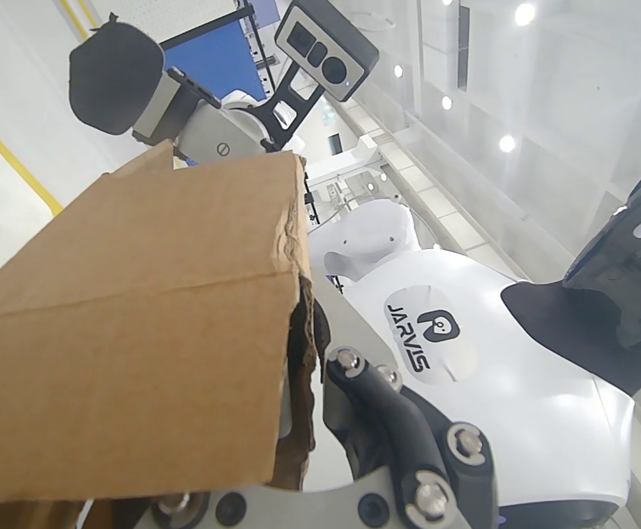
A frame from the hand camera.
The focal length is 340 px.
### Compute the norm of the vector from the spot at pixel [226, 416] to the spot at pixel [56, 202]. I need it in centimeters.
Estimated: 188.1 centimetres.

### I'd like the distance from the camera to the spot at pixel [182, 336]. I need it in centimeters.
About 7.1 centimetres.

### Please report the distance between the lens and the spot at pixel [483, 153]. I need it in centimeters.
The spot at pixel [483, 153] sits about 573.1 centimetres away.

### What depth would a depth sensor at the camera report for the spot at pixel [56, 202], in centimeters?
Maybe 146.7 centimetres.

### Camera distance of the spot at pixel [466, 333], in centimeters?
It's about 28.0 centimetres away.

